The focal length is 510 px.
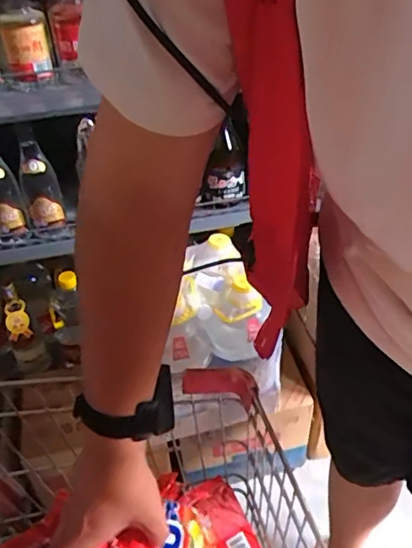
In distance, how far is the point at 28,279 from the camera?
131.5 centimetres

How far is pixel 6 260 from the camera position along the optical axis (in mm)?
1088

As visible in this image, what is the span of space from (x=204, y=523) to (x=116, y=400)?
0.242 meters

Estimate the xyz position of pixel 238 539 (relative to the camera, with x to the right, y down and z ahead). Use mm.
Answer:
(39, 324, 630)

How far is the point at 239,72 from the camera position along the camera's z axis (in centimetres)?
32.1

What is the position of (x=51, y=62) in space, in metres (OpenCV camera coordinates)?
(-0.265, -0.361, 0.865)

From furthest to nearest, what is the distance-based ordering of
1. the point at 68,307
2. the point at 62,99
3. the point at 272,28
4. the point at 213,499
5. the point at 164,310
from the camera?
1. the point at 68,307
2. the point at 62,99
3. the point at 213,499
4. the point at 164,310
5. the point at 272,28

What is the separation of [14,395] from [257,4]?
1.514ft

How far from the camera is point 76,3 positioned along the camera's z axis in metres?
0.819

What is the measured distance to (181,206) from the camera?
422 mm

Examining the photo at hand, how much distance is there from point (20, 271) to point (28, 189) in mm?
341

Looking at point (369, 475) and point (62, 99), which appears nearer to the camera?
point (369, 475)

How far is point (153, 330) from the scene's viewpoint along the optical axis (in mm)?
453

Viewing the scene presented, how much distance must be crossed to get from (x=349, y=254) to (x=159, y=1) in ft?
0.976

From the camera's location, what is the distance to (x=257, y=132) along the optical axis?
340 mm

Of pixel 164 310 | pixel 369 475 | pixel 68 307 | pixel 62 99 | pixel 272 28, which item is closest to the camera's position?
pixel 272 28

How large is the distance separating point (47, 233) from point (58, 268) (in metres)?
0.256

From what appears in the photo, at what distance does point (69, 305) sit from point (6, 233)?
23.0cm

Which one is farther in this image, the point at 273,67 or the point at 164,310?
the point at 164,310

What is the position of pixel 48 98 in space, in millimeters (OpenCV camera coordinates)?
(-294, -328, 945)

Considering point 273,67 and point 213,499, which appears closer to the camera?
point 273,67

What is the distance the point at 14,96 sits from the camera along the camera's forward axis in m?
0.922

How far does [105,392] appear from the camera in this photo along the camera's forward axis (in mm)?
445
